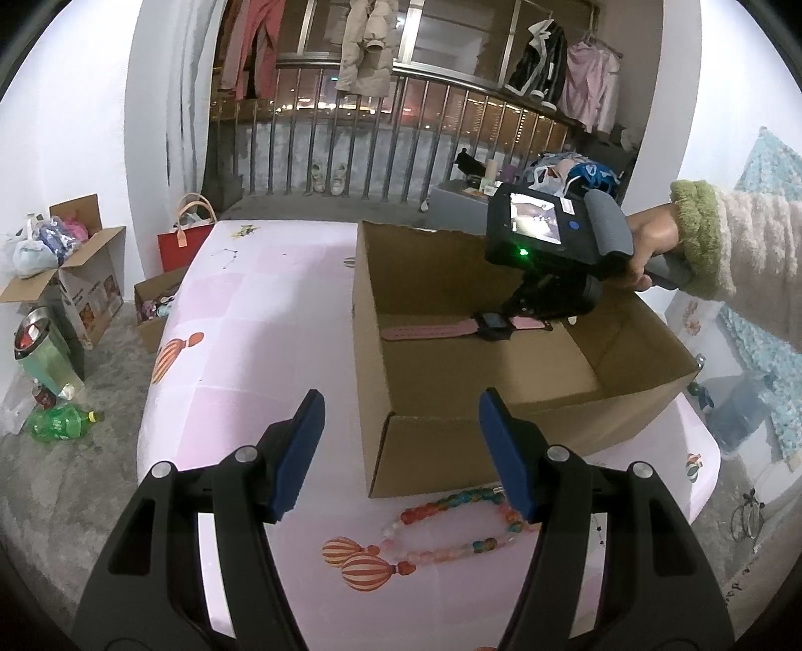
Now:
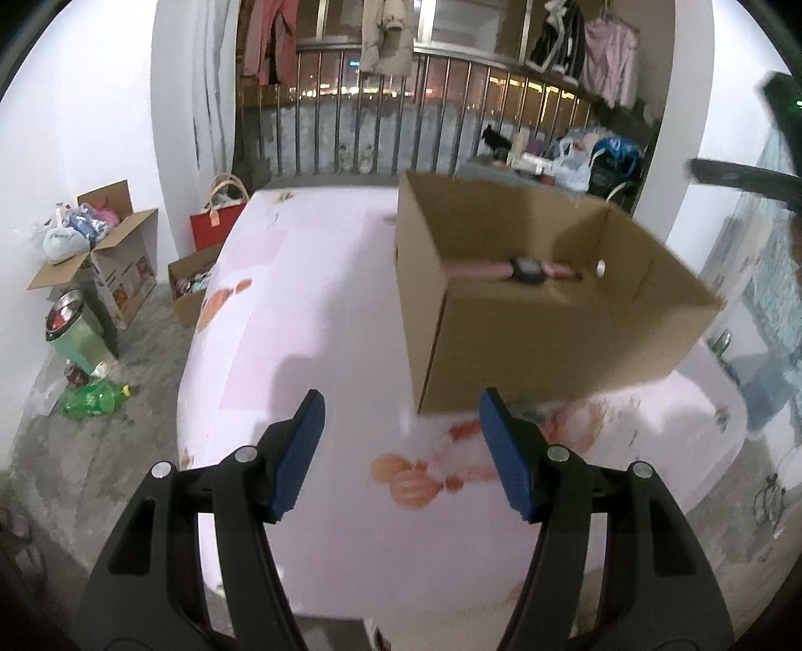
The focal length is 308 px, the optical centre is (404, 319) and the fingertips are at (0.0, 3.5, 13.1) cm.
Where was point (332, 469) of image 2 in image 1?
[288, 543]
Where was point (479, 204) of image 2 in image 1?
[443, 257]
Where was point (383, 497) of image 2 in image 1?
[337, 577]
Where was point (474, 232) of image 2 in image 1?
[436, 286]
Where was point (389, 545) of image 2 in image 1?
[345, 620]
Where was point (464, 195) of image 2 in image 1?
[428, 248]
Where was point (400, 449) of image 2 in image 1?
[352, 532]
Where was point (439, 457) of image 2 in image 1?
[390, 542]
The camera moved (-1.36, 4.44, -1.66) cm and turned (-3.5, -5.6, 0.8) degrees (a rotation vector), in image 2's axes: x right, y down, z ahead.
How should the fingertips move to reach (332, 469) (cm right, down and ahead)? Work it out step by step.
Same point in image 1: (288, 543)
Lens distortion: too large to triangulate
Estimated depth ≈ 17.7 cm
Right of the camera ≈ -4.7 cm
Down from the camera ≈ 9.7 cm
Offset = (right, down, depth) - fingertips = (-4.7, 9.7, 17.7) - (0.0, 3.5, 13.1) = (-4.7, 6.2, 4.6) cm
Between the fingers? no
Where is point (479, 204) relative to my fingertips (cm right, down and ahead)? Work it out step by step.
Same point in image 1: (443, 257)
Lens distortion: too large to triangulate
Estimated depth ≈ 32.2 cm
Right of the camera ≈ 8.4 cm
Down from the camera ≈ -12.9 cm
Offset = (right, down, depth) - fingertips = (8.4, -12.9, 32.2) - (0.0, 3.5, 13.1) = (8.4, -16.4, 19.1) cm
Between the fingers? no
